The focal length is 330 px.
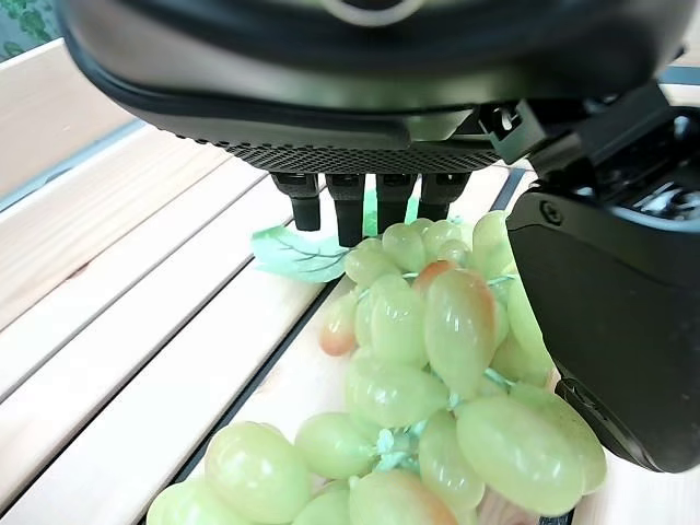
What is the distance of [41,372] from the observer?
0.182m

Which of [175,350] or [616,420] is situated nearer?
[616,420]

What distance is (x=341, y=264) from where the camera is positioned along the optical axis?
19.5 cm

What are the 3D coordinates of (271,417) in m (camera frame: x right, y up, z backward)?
(-0.045, -0.067, -0.155)

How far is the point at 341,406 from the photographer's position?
0.152 meters

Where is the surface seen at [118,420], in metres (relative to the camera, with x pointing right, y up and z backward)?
(-0.122, -0.072, -0.162)

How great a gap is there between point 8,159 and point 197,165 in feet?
0.386

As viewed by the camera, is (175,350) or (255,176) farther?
(255,176)

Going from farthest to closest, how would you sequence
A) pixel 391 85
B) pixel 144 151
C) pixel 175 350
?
pixel 144 151, pixel 175 350, pixel 391 85

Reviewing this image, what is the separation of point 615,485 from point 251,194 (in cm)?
27.3

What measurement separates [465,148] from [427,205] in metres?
0.064

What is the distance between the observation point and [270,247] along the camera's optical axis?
0.202 metres

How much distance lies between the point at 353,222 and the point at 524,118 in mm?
97

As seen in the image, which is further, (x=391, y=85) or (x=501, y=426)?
(x=501, y=426)

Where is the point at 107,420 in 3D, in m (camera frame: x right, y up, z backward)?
(-0.128, -0.072, -0.163)

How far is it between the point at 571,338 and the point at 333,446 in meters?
0.076

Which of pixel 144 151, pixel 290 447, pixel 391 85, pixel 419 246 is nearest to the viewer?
pixel 391 85

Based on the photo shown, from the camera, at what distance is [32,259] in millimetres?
222

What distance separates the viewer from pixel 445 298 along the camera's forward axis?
0.099 m

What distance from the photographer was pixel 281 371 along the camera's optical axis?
6.67 inches

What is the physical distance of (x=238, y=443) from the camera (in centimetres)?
9.9

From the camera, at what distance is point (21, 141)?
214 mm

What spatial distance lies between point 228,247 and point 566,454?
216 millimetres
